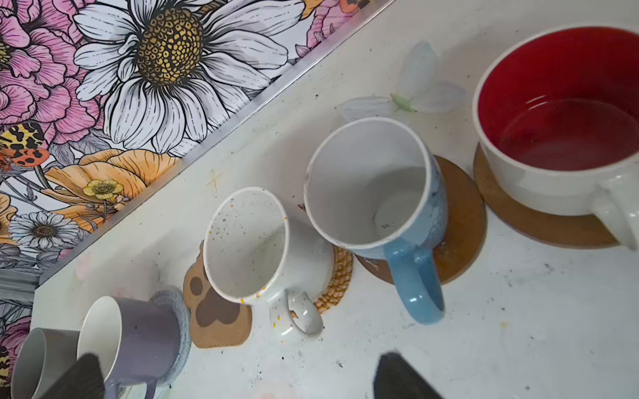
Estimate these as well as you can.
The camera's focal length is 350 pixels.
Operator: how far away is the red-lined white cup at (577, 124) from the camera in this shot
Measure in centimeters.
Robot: roughly 28.2 centimetres
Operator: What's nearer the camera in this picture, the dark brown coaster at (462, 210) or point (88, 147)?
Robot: the dark brown coaster at (462, 210)
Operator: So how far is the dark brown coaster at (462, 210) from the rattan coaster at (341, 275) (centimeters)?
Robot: roughly 11.3 centimetres
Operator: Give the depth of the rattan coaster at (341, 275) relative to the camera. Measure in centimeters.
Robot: roughly 34.3 centimetres
